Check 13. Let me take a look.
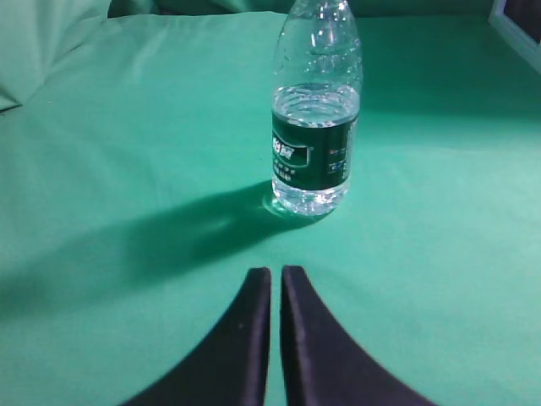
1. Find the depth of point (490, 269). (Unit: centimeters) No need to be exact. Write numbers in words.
Twenty-eight centimetres
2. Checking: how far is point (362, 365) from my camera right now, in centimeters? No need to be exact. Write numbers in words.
Seven centimetres
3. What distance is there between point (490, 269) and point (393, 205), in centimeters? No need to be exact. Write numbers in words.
Eight centimetres
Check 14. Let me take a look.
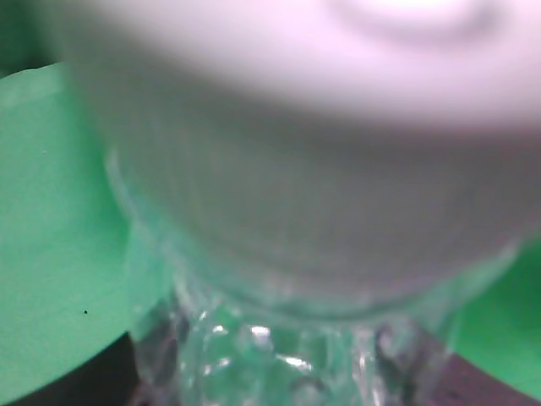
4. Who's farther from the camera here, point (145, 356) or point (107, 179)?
Point (107, 179)
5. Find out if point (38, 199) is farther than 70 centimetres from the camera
No
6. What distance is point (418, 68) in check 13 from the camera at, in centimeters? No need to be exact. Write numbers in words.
Fifty-three centimetres
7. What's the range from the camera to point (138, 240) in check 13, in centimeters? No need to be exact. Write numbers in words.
Thirty-one centimetres
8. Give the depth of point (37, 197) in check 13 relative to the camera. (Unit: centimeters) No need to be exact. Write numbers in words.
Thirty-five centimetres
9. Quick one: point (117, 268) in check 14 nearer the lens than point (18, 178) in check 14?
Yes
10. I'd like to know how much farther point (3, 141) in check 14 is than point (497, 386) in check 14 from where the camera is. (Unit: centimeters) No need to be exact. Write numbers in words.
Forty-seven centimetres
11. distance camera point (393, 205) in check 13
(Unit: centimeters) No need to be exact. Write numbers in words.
Thirty-three centimetres
